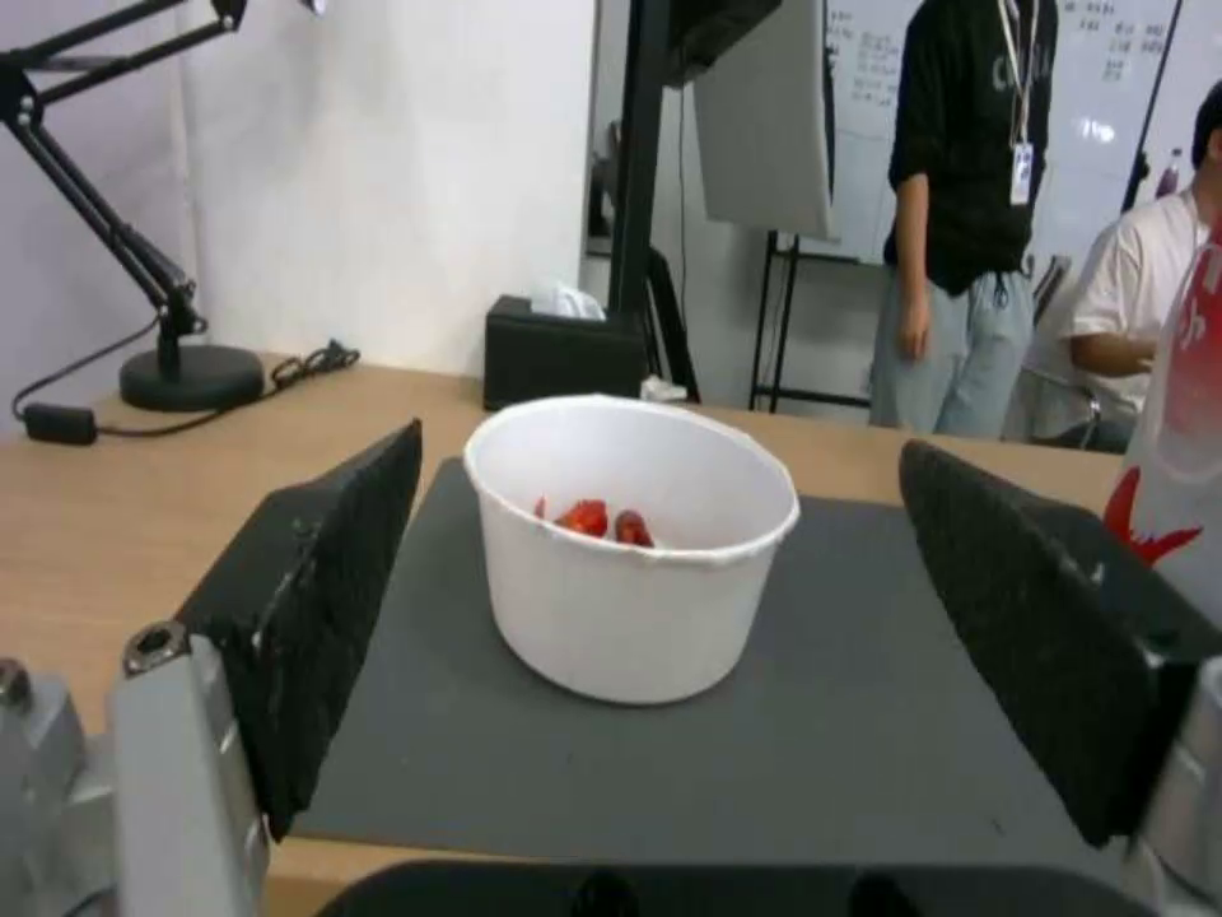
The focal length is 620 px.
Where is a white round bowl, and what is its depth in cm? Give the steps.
Pixel: (630, 625)
Opposite edges: (472, 484), (758, 603)
Span in the image = sqrt((758 - 472)^2 + (603 - 484)^2) = 310 px
Physical span ≈ 19.2 cm
Distance from the camera = focal length * physical span / span in the image = 620 * 19.2 / 310 = 38.4 cm
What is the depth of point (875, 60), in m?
2.619
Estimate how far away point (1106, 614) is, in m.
0.080
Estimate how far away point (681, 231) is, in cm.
288.6
